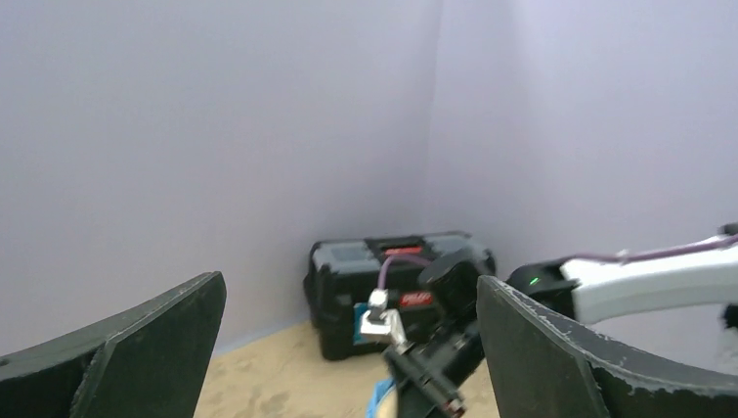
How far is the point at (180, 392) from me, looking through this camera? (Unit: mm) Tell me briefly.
Roughly 113mm.
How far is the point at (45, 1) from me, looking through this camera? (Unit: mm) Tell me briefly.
Roughly 587mm.
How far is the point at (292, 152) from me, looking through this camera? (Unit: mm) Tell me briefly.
Roughly 910mm.
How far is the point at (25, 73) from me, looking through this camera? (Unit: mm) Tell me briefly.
Roughly 595mm.
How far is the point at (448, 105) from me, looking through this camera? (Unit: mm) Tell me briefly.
Roughly 1102mm.
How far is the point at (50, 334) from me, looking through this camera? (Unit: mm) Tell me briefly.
Roughly 698mm.
